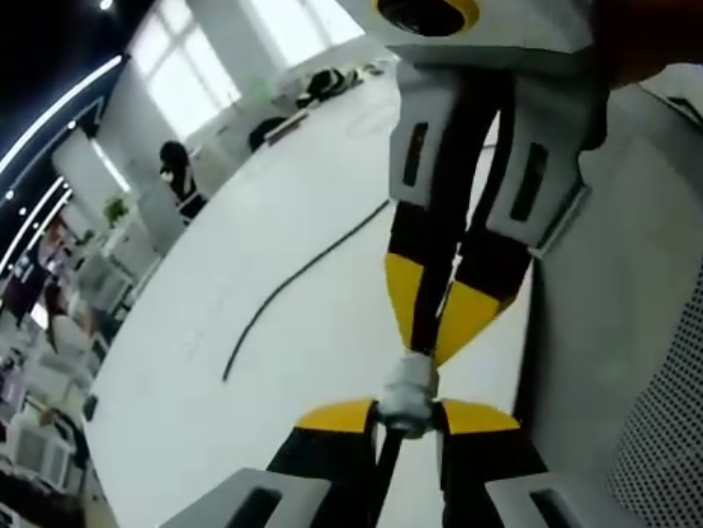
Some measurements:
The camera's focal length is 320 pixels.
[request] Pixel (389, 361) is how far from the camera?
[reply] 34.5 cm
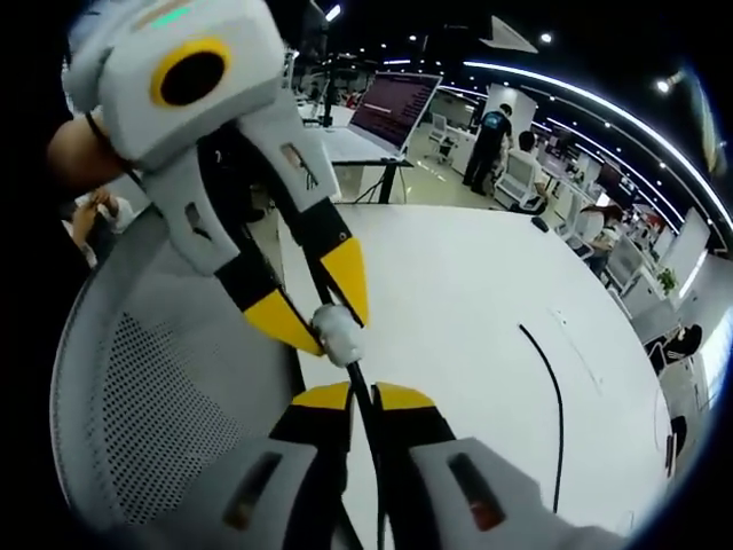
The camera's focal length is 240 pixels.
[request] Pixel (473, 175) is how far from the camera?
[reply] 335.7 cm
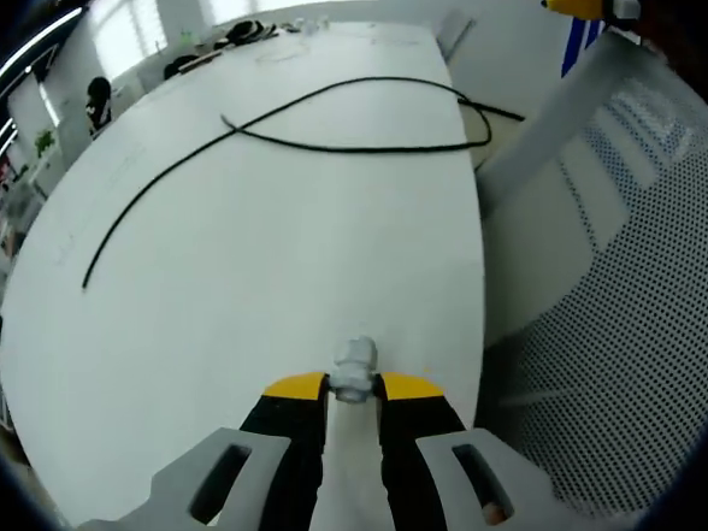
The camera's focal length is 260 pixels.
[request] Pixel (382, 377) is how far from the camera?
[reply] 10.1 cm
